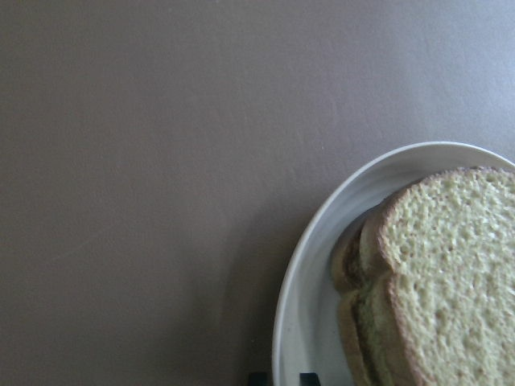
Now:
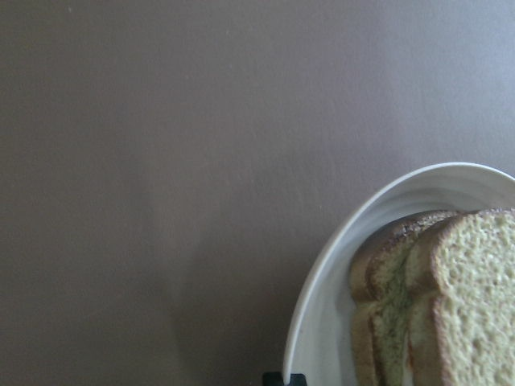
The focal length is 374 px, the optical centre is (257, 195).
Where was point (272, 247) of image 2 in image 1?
[255, 237]
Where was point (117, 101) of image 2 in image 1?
[98, 92]
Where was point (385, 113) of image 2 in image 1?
[368, 107]
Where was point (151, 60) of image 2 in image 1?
[134, 54]
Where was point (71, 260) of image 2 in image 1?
[49, 248]
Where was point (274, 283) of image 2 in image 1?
[258, 274]
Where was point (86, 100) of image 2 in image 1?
[68, 91]
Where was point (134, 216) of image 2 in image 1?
[115, 205]
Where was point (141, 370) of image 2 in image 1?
[119, 362]
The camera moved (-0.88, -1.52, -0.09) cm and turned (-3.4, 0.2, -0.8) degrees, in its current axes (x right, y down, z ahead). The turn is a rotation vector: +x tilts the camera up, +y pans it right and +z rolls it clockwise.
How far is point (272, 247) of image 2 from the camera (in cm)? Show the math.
Same point in image 1: (255, 237)
Lens distortion: small
Without the rotation = (255, 237) rotated by (3.4, -0.2, 0.8) degrees = (253, 215)
Parallax in y = 215 - 247 = -32 px
Pixels from centre = 215 - 195 = 20 px
Depth = (focal length · move down - pixels from centre · move ahead) / parallax = (374 · (-1.52) - 20 · (-0.09)) / (-32) = (-568.48 - (-1.8)) / (-32) = -566.68 / (-32) = 17.7 cm
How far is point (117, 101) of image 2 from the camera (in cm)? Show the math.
Same point in image 1: (98, 92)
Lens distortion: small
Without the rotation = (98, 92) rotated by (3.4, -0.2, 0.8) degrees = (95, 65)
Parallax in y = 65 - 101 = -36 px
Pixels from centre = 65 - 195 = -130 px
Depth = (focal length · move down - pixels from centre · move ahead) / parallax = (374 · (-1.52) - (-130) · (-0.09)) / (-36) = (-568.48 - 11.7) / (-36) = -580.18 / (-36) = 16.1 cm
